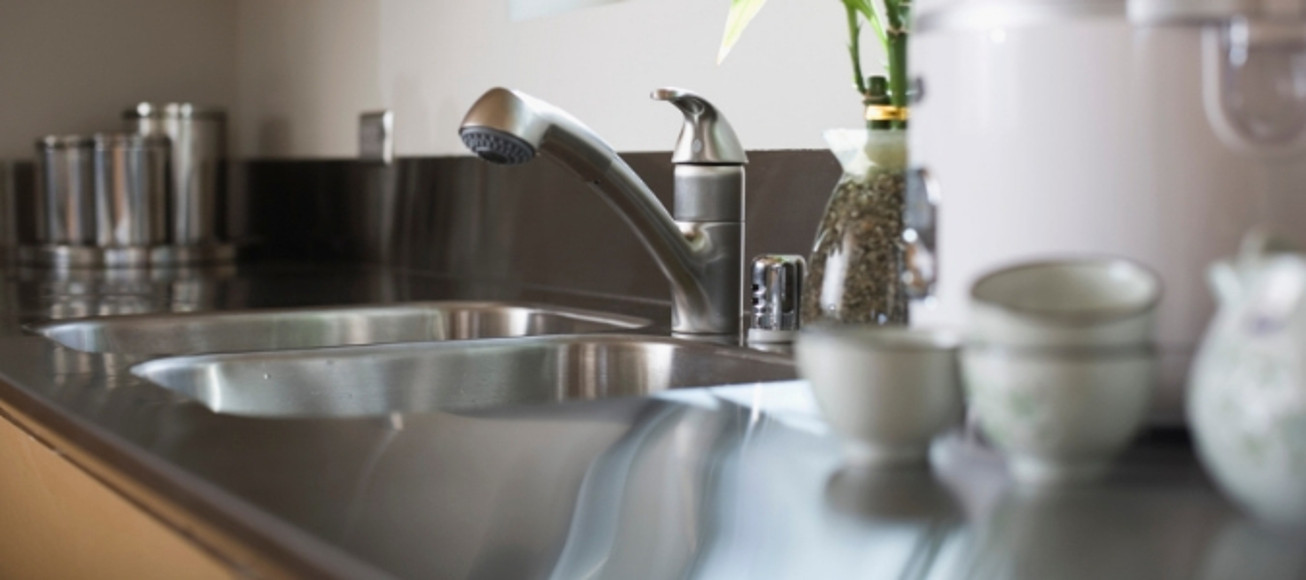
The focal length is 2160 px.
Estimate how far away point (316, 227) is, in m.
2.84
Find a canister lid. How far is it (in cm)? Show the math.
Pixel: (173, 111)
Edges: (124, 111), (225, 111)
Apparent size = 225 - 124 = 101 px
Actual size ≈ 13.0 cm
Distance from the camera = focal length × actual size / apparent size = 2160 × 13.0 / 101 = 278.0 cm
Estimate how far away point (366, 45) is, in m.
2.64
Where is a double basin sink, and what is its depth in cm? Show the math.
Pixel: (411, 354)
Edges: (39, 331), (794, 372)
Apparent size = √((794 - 39)² + (372 - 331)²) = 756 px
Actual size ≈ 61.3 cm
Distance from the camera = focal length × actual size / apparent size = 2160 × 61.3 / 756 = 175.1 cm
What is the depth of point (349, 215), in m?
2.75
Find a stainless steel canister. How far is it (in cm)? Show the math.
Pixel: (190, 165)
Edges: (175, 103), (209, 242)
Apparent size = √((209 - 175)² + (242 - 103)²) = 143 px
Actual size ≈ 18.7 cm
Distance from the camera = focal length × actual size / apparent size = 2160 × 18.7 / 143 = 282.5 cm
